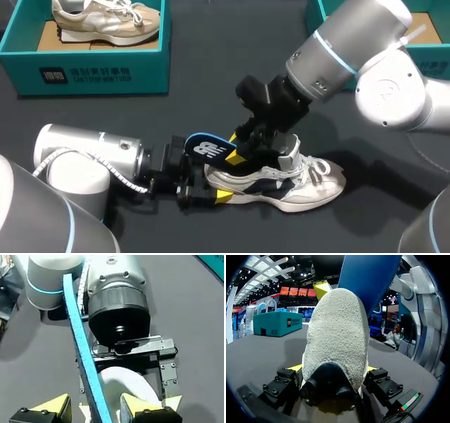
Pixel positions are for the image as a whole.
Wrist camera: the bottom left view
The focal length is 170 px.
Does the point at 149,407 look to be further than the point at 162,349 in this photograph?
No

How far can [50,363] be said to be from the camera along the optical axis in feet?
1.004

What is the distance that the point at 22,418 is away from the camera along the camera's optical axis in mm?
73

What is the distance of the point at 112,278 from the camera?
0.226m

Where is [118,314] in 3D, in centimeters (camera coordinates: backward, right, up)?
(-15.8, 0.6, 2.3)

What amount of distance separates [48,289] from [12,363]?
19.6cm

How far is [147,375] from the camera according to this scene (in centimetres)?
24.6

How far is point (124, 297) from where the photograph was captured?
0.155m

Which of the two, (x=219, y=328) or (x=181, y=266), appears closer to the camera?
(x=219, y=328)

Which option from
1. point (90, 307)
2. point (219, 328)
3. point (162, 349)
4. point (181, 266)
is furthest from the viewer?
point (181, 266)

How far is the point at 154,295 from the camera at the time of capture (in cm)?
34.5

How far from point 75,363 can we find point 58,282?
0.150 metres

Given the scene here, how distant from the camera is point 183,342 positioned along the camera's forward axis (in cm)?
26.0

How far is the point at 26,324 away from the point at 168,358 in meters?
0.376

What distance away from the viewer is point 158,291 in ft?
1.150

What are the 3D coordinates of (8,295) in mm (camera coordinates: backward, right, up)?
(-967, -721, 302)

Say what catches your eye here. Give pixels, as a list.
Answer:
- insole [90, 382]

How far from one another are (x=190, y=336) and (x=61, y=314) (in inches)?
11.55
